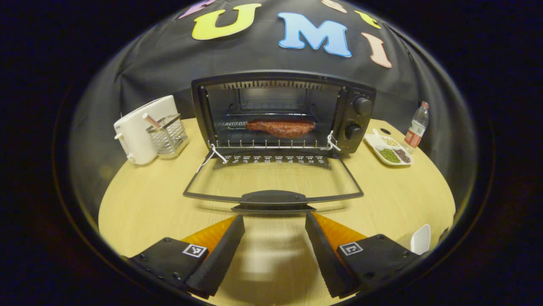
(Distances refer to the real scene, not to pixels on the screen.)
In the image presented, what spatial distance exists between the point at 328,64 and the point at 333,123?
442 millimetres

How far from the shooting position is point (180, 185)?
23.7 cm

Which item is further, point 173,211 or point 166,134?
point 166,134

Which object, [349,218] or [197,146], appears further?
[197,146]

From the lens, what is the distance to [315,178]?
9.97 inches

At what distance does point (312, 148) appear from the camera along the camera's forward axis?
298mm

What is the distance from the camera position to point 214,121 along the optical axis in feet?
0.870

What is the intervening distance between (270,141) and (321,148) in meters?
0.117

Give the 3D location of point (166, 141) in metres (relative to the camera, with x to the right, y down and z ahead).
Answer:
(-0.271, -0.042, 0.271)

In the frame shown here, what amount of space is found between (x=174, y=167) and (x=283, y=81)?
333 millimetres

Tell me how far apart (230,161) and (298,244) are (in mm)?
231

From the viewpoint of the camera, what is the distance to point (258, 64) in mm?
437

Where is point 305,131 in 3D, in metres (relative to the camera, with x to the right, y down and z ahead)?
(0.069, -0.058, 0.275)

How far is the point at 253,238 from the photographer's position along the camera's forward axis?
15.7 cm

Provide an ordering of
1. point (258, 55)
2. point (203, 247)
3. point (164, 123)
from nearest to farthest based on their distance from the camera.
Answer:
point (203, 247)
point (164, 123)
point (258, 55)

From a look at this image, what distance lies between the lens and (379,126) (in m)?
0.477

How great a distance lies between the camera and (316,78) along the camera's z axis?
0.594 ft

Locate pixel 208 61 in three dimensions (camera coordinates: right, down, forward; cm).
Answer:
(-27.1, -45.4, 39.3)

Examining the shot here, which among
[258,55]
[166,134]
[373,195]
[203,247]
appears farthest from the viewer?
[258,55]

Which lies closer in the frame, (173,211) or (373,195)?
(173,211)

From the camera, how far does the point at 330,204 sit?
0.208 metres

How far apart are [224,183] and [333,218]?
0.209 m

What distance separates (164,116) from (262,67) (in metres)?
0.428
